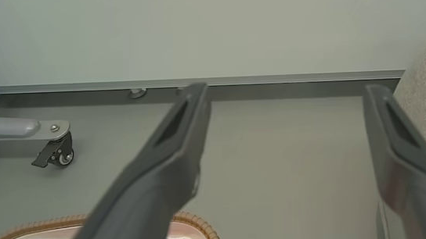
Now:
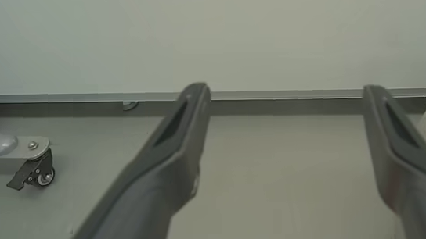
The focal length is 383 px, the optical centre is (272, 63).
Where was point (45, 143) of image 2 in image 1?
[66, 126]
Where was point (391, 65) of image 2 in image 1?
[376, 49]
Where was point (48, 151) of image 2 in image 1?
[68, 133]
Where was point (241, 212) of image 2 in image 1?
[246, 181]
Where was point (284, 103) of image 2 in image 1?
[281, 88]
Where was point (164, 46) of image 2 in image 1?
[173, 36]
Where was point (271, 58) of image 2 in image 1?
[269, 44]
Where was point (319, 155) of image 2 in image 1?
[314, 132]
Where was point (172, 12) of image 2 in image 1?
[181, 5]
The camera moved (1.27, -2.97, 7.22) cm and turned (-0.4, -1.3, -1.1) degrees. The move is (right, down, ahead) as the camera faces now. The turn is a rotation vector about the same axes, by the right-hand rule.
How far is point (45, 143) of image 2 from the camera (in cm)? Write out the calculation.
Match in image 1: (66, 126)
Lens distortion: small
With the camera's turn undone = (66, 126) rotated by (0.4, 1.3, 1.1) degrees = (76, 119)
Disparity in x = 76 - 45 = 31 px
Pixels from centre = 76 - 272 = -196 px
Depth = (focal length * move right - pixels from centre * move ahead) / disparity = (383 * 1.27 - (-196) * 7.22) / 31 = (486.41 - (-1415.12)) / 31 = 1901.53 / 31 = 61.3 cm
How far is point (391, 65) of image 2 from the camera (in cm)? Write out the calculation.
Match in image 1: (376, 49)
Lens distortion: small
With the camera's turn undone = (376, 49) rotated by (0.4, 1.3, 1.1) degrees = (386, 48)
Disparity in y = 48 - 65 = -17 px
Pixels from centre = 48 - 63 = -15 px
Depth = (focal length * move down - pixels from centre * move ahead) / disparity = (383 * (-2.97) - (-15) * 7.22) / (-17) = (-1137.51 - (-108.3)) / (-17) = -1029.21 / (-17) = 60.5 cm
